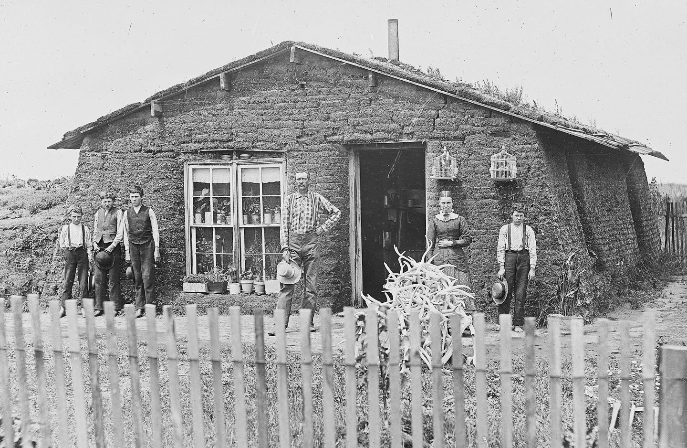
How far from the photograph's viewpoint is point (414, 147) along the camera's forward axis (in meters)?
9.62

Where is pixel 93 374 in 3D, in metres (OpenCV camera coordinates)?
(-1.40, 0.84, 3.69)

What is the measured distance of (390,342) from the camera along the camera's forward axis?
314 centimetres

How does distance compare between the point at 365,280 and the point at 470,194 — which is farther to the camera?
the point at 365,280

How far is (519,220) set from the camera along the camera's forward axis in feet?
28.3

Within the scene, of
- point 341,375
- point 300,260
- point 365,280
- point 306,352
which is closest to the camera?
point 306,352

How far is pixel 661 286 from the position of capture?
42.4 feet

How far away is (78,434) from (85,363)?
3.10 m

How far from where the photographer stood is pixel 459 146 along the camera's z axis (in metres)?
9.23

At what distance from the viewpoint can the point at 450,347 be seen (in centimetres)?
509

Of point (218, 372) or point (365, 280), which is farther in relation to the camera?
point (365, 280)

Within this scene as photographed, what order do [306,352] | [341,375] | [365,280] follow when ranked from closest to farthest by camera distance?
[306,352] < [341,375] < [365,280]

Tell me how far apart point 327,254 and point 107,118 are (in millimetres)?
4205

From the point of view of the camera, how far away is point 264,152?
33.6 feet

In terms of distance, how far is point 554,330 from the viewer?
290 centimetres

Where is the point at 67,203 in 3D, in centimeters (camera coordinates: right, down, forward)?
(-464, -35, 1108)

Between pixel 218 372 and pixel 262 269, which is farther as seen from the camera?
pixel 262 269

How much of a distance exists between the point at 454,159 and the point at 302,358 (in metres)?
6.39

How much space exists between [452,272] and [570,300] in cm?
183

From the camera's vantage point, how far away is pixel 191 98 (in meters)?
10.5

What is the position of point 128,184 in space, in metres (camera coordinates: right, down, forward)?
(-3.47, -0.64, 10.61)

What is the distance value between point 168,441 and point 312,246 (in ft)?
15.2

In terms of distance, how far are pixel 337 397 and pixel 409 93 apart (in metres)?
5.58
